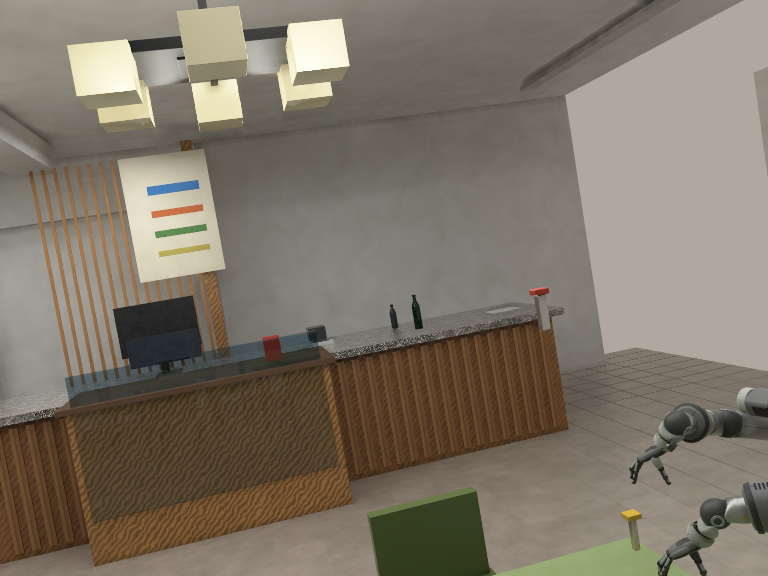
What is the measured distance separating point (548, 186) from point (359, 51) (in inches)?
150.87

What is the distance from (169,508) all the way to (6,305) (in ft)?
11.029

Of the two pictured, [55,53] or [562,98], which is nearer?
[55,53]

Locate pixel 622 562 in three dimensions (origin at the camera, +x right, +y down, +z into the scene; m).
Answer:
(0.724, 0.833, 2.134)

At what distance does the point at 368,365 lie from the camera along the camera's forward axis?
5.639 meters

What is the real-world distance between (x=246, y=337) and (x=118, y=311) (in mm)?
1893

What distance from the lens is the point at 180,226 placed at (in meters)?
6.307

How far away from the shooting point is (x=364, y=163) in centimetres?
769.7

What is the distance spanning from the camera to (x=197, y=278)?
7.342 meters

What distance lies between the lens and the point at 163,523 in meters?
4.848

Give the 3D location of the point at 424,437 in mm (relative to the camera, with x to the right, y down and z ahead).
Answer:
(331, 1222, 5751)

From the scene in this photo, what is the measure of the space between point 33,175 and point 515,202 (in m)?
4.976

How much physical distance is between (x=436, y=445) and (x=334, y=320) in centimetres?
231.4

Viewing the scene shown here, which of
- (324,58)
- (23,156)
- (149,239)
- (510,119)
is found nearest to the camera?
(324,58)

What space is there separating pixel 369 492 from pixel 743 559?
2.646m

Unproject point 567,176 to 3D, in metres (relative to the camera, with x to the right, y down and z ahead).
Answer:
(2.143, -1.302, 8.215)

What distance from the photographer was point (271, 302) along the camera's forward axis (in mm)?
7510

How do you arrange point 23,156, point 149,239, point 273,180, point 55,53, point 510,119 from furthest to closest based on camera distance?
point 510,119 > point 273,180 > point 149,239 > point 23,156 > point 55,53

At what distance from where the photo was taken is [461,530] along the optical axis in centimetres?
277.8

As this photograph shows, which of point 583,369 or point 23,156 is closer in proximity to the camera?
point 23,156

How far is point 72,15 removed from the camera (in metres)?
3.513

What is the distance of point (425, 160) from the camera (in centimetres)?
784.4

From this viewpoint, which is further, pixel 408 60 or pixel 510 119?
pixel 510 119
